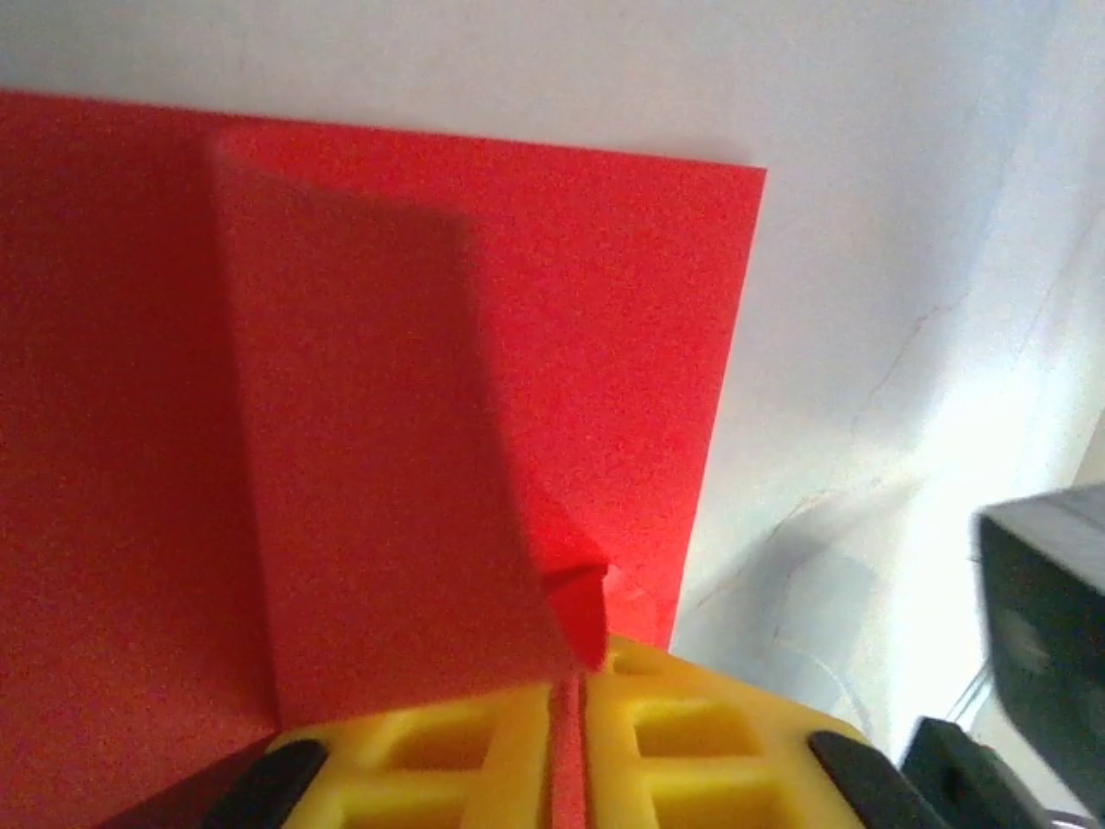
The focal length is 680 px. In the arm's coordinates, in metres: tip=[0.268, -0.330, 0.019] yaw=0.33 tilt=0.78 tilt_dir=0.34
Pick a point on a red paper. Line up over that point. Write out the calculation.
Red paper: pixel (570, 311)
Where the gripper would land: (555, 659)
Offset right in the picture ≈ 0.002 m
Offset up in the picture ≈ 0.050 m
Picture right, in the arm's axes = (cos(yaw), sin(yaw)) = (cos(0.33), sin(0.33)) = (0.946, 0.324)
Picture up, in the arm's axes = (-sin(yaw), cos(yaw)) = (-0.324, 0.946)
Move = offset right × picture right + offset up × picture up = 0.002 × (0.946, 0.324) + 0.050 × (-0.324, 0.946) = (-0.014, 0.048) m
Goal = tip + move = (0.268, -0.330) + (-0.014, 0.048) = (0.254, -0.282) m
Length of the move = √((-0.014)² + 0.048²) = 0.050 m
Already lined up (within 0.02 m)? 0.050 ≥ 0.02, so no
